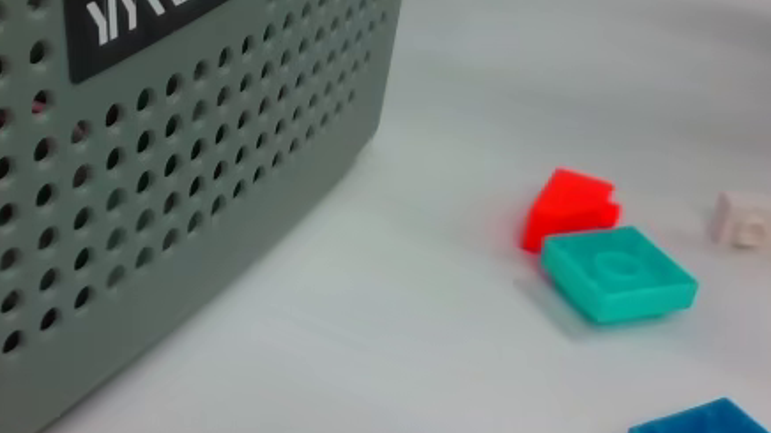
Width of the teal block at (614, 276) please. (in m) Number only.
0.035
